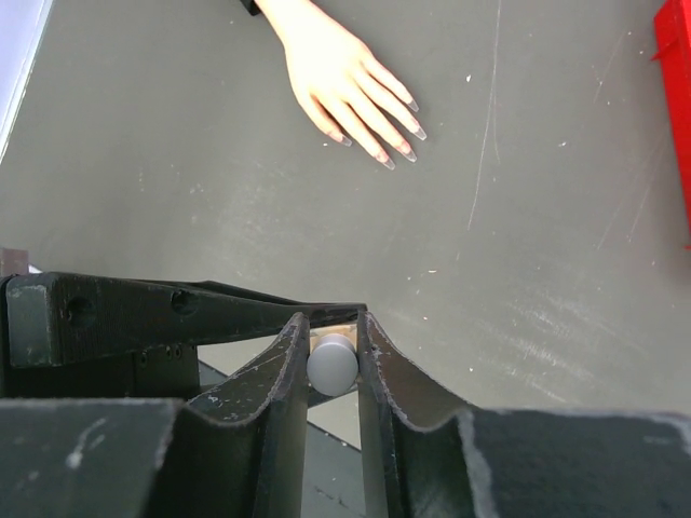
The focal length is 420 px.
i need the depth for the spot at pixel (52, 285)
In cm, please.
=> 9.8
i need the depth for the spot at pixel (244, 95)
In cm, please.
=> 47.7
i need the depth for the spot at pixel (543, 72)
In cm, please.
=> 41.1
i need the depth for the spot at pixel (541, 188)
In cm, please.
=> 41.3
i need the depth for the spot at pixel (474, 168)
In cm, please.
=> 42.6
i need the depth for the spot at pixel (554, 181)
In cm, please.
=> 41.1
